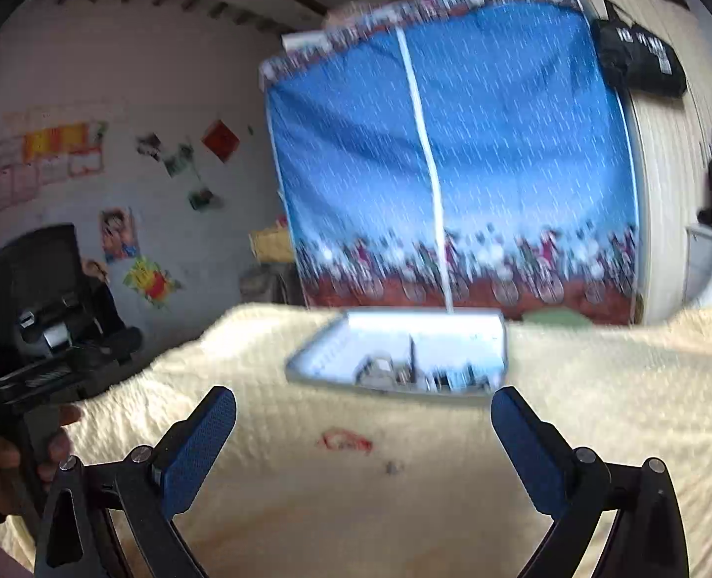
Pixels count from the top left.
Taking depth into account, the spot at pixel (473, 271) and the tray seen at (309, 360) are 74.2 centimeters apart.
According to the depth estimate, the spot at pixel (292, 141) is 135.2 centimeters from the camera.
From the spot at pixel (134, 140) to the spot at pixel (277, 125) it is 135.8 centimeters.
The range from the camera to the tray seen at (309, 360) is 56.0 centimeters.
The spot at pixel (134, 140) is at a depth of 166.2 centimeters.
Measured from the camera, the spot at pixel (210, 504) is 22.2 centimeters away.
